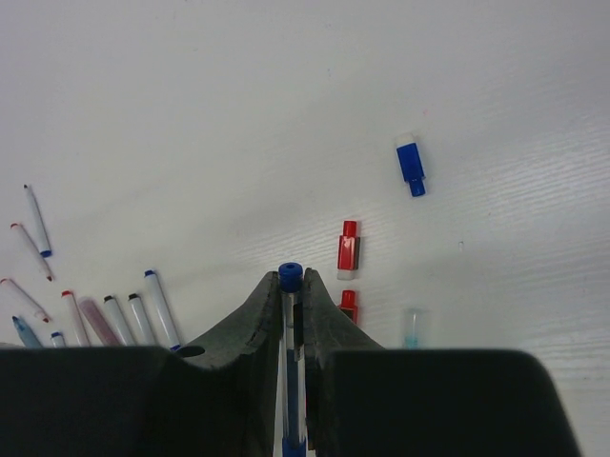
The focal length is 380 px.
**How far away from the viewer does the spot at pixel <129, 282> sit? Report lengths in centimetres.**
34.8 centimetres

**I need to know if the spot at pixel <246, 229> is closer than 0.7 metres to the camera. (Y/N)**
Y

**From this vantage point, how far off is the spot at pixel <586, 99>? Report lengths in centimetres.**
21.1 centimetres

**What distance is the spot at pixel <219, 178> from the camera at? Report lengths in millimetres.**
310 millimetres

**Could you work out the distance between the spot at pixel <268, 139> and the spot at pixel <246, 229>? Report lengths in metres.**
0.073 metres

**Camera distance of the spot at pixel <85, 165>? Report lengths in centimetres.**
37.5 centimetres

